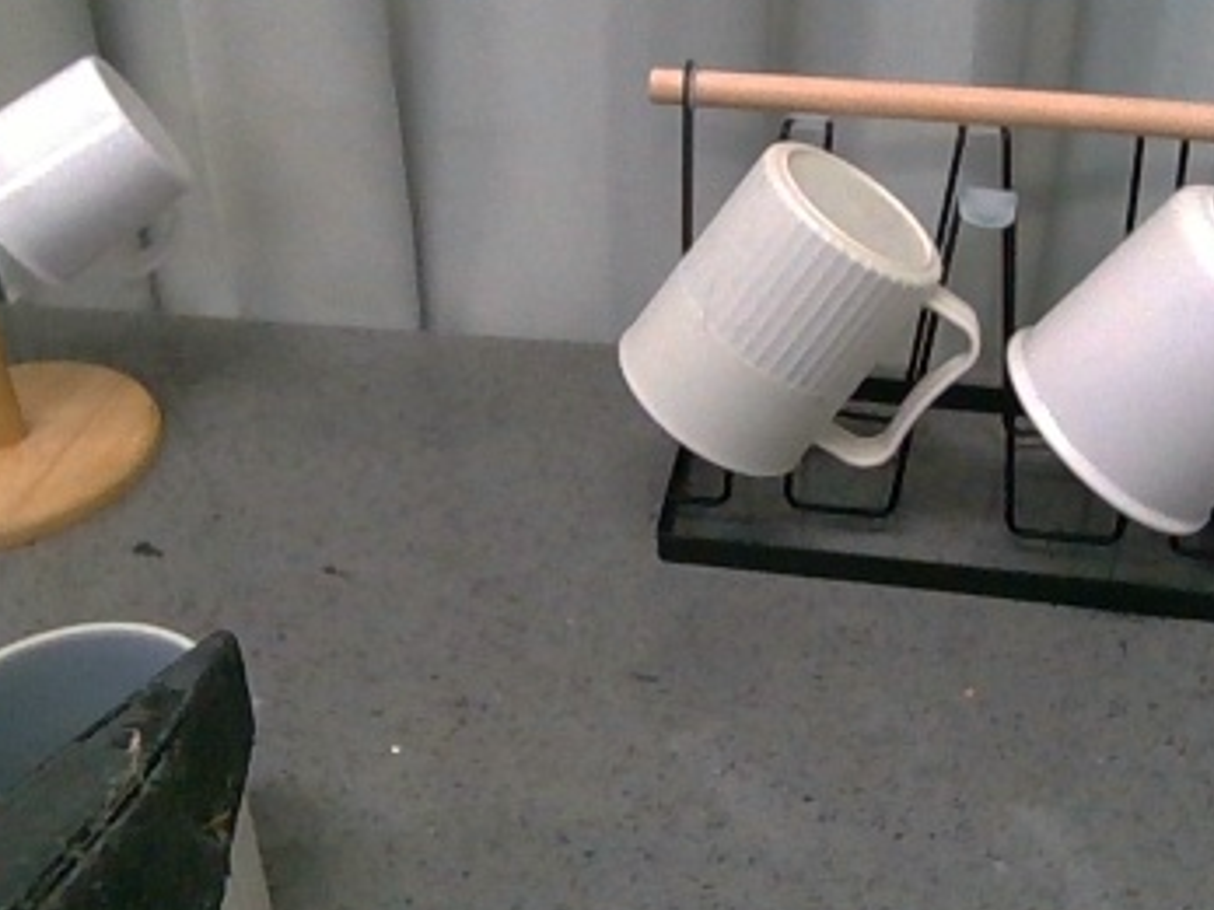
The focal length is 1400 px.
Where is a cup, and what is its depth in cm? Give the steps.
Position in the image: (806, 285)
Endpoints: (709, 461), (904, 210)
Size in pixels = sqrt((904 - 709)**2 + (461 - 210)**2) = 318 px
True size ~ 11.5 cm
Depth = focal length * true size / size in pixels = 1400 * 11.5 / 318 = 50.6 cm
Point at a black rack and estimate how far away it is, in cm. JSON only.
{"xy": [977, 512], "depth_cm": 57.3}
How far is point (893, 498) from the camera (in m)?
0.567
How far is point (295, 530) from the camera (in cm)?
56.8
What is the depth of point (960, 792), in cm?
45.0
